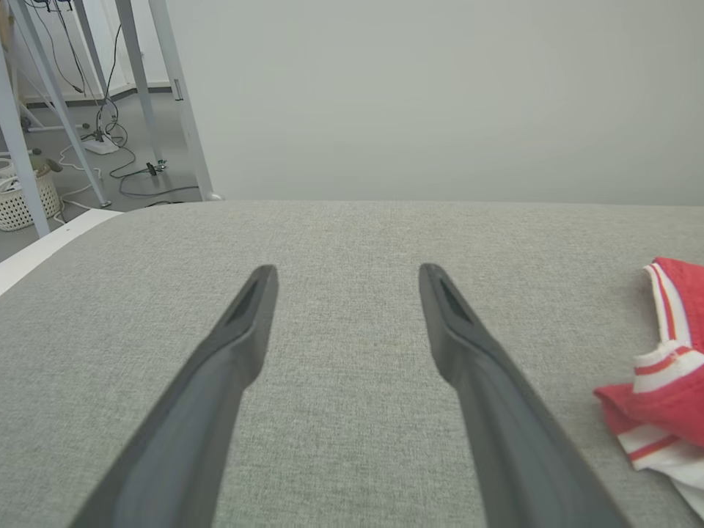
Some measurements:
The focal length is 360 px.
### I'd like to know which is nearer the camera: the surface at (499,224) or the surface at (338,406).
the surface at (338,406)

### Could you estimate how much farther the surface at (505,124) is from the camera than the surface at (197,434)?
about 19.5 in

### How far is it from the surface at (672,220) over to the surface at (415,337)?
about 12.9 in

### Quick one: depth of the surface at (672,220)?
about 14.5 in

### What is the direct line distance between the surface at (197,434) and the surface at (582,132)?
about 26.0 in

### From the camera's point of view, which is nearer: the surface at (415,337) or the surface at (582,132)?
the surface at (415,337)

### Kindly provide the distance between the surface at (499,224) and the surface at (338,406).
about 9.7 in

